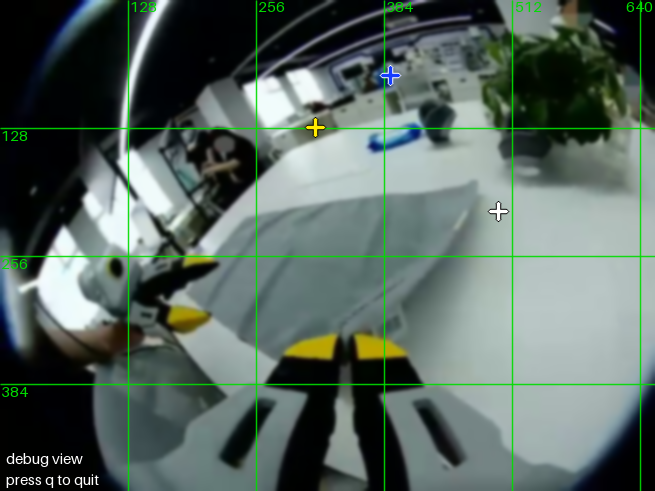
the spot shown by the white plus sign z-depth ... 26 cm
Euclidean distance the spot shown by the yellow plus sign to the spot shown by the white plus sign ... 365 cm
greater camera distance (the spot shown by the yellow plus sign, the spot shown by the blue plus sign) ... The spot shown by the yellow plus sign
